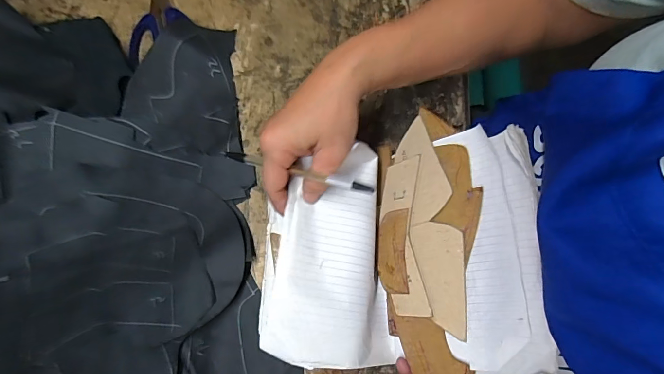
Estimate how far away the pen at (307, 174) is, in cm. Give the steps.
Opposite edges: (224, 154), (375, 190)
Physical span across the view: about 12.3 cm
Span in the image = sqrt((375 - 224)^2 + (190 - 154)^2) = 155 px
Focal length: about 360 px
Depth = focal length * physical span / span in the image = 360 * 12.3 / 155 = 28.6 cm
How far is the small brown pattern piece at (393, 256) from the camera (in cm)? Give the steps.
Opposite edges: (393, 211), (392, 293)
Physical span across the view: about 7.7 cm
Span in the image = sqrt((393 - 392)^2 + (293 - 211)^2) = 82 px
Depth = focal length * physical span / span in the image = 360 * 7.7 / 82 = 33.8 cm
